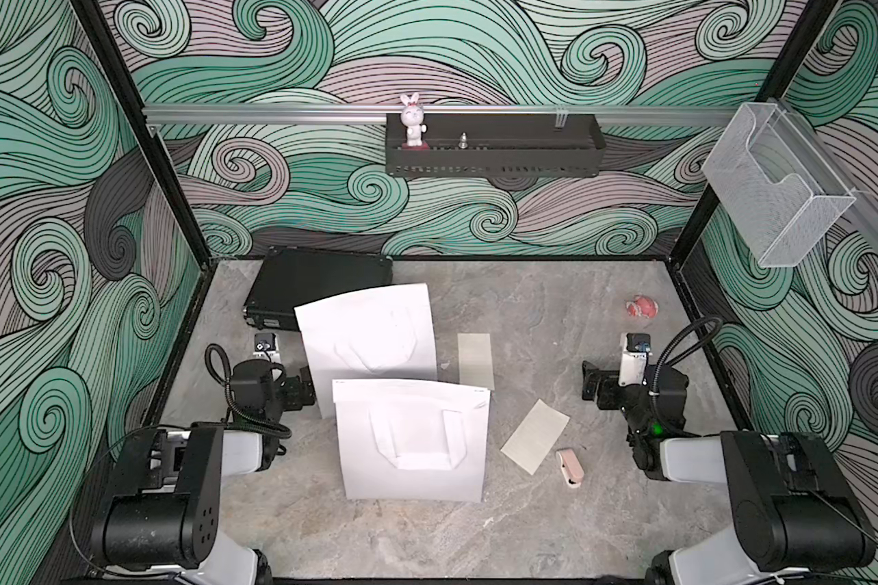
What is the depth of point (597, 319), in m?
1.119
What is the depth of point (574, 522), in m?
0.836
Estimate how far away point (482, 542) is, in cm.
81.6
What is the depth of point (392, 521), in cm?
83.7
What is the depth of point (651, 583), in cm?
67.9
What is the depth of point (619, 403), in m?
0.838
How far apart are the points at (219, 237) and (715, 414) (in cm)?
116.6
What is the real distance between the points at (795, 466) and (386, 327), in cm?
58.0
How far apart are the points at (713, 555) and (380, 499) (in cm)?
50.2
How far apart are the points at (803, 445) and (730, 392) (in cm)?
61.4
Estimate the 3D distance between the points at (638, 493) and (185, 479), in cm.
73.9
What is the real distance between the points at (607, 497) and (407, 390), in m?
0.425
